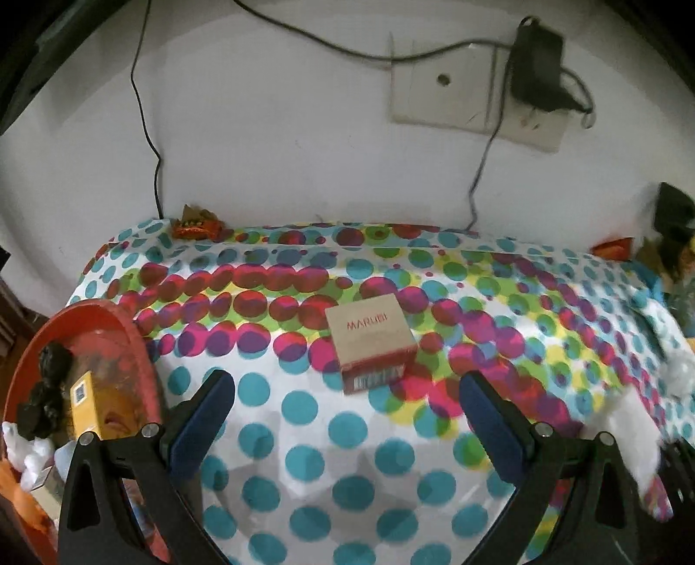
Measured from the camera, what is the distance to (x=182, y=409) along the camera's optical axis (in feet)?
0.234

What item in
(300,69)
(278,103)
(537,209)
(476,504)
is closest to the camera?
(476,504)

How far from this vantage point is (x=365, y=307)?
0.520ft

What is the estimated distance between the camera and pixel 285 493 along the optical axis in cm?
12.5

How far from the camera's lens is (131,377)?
171mm

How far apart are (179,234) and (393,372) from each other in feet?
0.950

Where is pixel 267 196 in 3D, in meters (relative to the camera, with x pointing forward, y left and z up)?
(0.265, 0.084, 0.106)

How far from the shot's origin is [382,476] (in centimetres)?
13.2

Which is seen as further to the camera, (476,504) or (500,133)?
(500,133)

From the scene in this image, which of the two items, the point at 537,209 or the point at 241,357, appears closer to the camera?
the point at 241,357

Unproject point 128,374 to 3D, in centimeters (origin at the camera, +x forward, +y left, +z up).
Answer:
(17.2, 19.3, -7.0)

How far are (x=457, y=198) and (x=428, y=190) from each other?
32 mm

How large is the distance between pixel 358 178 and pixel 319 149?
0.154 feet

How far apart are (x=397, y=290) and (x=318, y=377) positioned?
9.8 cm

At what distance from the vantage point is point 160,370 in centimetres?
17.7

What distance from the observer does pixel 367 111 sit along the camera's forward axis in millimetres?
189

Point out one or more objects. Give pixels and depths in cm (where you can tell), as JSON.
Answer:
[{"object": "polka-dot cloth", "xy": [303, 456], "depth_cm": 14.2}, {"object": "yellow box", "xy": [87, 409]}, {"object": "red basin", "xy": [126, 334]}]

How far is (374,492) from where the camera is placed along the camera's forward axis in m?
0.126
